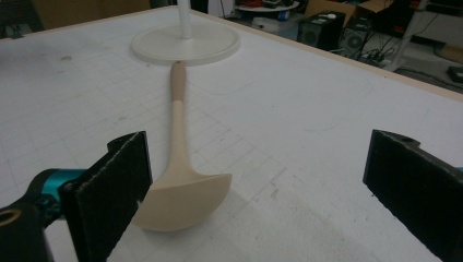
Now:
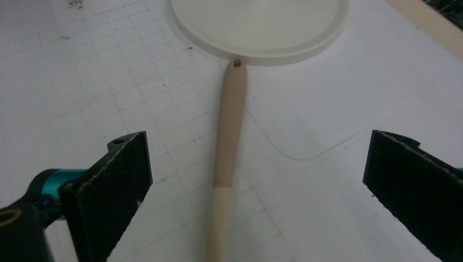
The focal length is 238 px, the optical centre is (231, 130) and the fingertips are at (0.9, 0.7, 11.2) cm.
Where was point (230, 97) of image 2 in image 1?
[176, 72]
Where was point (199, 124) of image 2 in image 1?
[159, 91]
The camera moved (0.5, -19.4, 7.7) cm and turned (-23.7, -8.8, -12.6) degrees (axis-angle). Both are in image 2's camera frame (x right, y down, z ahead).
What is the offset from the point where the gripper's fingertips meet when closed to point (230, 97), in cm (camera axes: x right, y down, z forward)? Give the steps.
Match in image 1: (176, 72)
Lens distortion: small
Corrected for the turn = (176, 72) rotated by (23.7, 8.8, 12.6) degrees = (235, -58)
Disparity in y = -58 − 97 = -155 px
Pixels from centre = -58 − 130 = -188 px
Depth = (focal length × move down − pixels from centre × move ahead) / disparity = (238 × (-19.4) − (-188) × 7.7) / (-155) = (-4617.2 − (-1447.6)) / (-155) = -3169.6 / (-155) = 20.4 cm
Right of the camera = (x − centre x) × depth / focal length = (230 − 231) × 20.4 / 238 = -0.1 cm
Down from the camera = (y − centre y) × depth / focal length = (97 − 130) × 20.4 / 238 = -2.8 cm
From the fingertips = (right, down, depth) − fingertips = (-0.1, -2.8, 20.4) − (0.9, 0.7, 11.2) = (-1.0, -3.5, 9.2) cm
Between the fingers? no
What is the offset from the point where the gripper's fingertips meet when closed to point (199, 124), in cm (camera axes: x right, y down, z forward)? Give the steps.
Match in image 1: (159, 91)
Lens distortion: small
Corrected for the turn = (159, 91) rotated by (23.7, 8.8, 12.6) degrees = (212, -35)
Disparity in y = -35 − 124 = -159 px
Pixels from centre = -35 − 130 = -165 px
Depth = (focal length × move down − pixels from centre × move ahead) / disparity = (238 × (-19.4) − (-165) × 7.7) / (-159) = (-4617.2 − (-1270.5)) / (-159) = -3346.7 / (-159) = 21.0 cm
Right of the camera = (x − centre x) × depth / focal length = (199 − 231) × 21.0 / 238 = -2.8 cm
Down from the camera = (y − centre y) × depth / focal length = (124 − 130) × 21.0 / 238 = -0.5 cm
From the fingertips = (right, down, depth) − fingertips = (-2.8, -0.5, 21.0) − (0.9, 0.7, 11.2) = (-3.7, -1.2, 9.8) cm
Between the fingers? no
